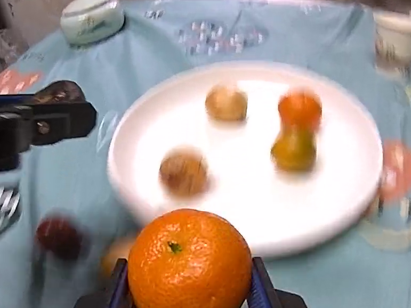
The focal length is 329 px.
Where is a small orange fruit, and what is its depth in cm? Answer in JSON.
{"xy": [299, 108], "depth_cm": 30.3}
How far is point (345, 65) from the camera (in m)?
0.41
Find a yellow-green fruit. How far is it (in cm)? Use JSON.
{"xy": [294, 151], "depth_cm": 26.7}
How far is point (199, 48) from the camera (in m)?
0.50
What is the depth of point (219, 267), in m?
0.10
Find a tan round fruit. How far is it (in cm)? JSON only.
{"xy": [226, 102], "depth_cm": 33.3}
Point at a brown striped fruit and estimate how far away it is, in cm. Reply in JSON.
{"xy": [183, 169], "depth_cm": 26.3}
